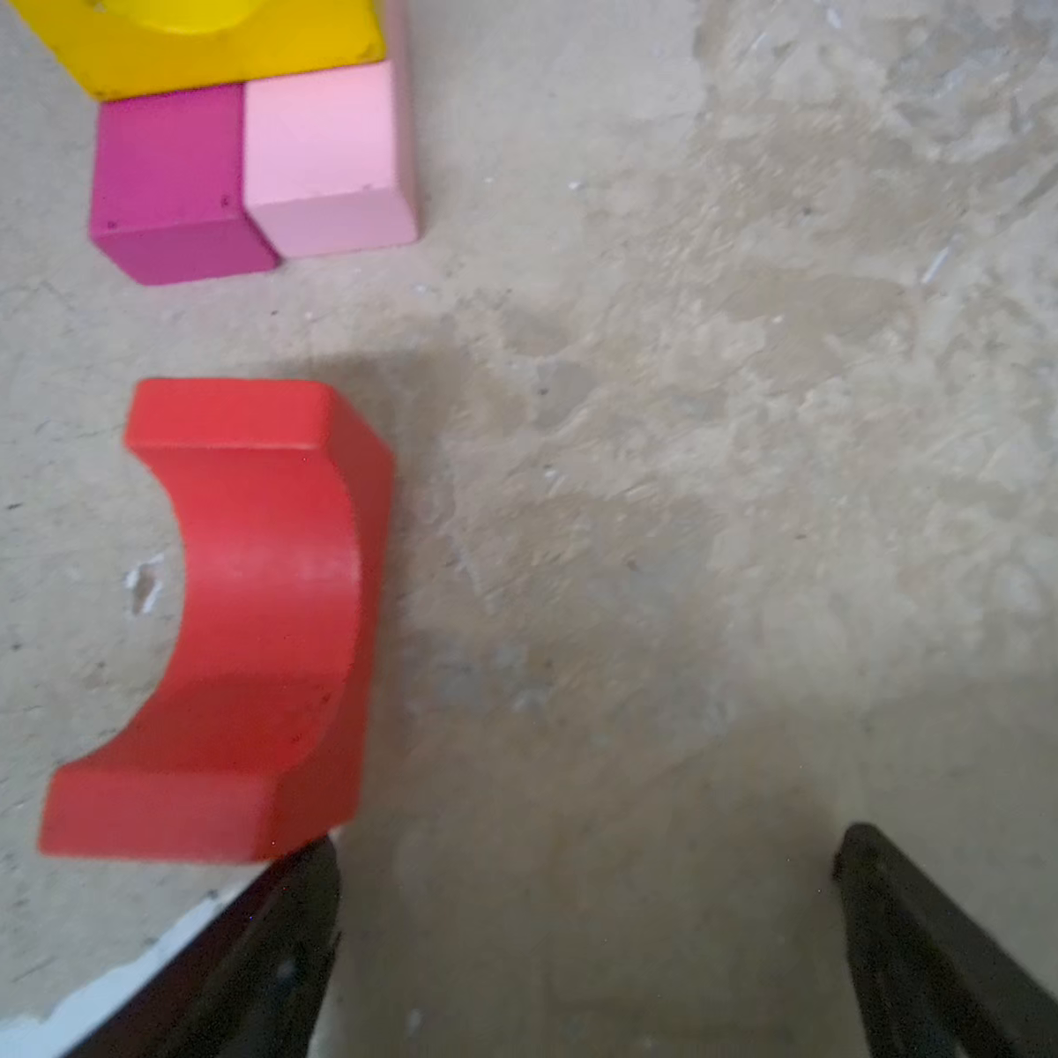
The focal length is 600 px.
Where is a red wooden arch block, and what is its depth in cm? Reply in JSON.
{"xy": [226, 777], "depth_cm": 7.4}
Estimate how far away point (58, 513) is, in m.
0.113
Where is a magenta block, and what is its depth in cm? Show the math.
Position in the image: (172, 226)
Edge pixels: (92, 199), (241, 178)
Size in the image = √((241 - 92)² + (199 - 178)²) = 150 px
Real size ≈ 2.8 cm
Depth = focal length × real size / size in the image = 600 × 2.8 / 150 = 11.2 cm
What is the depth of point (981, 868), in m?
0.098
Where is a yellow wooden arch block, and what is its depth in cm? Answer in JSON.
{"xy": [131, 46], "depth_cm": 10.6}
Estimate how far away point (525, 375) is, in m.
0.118
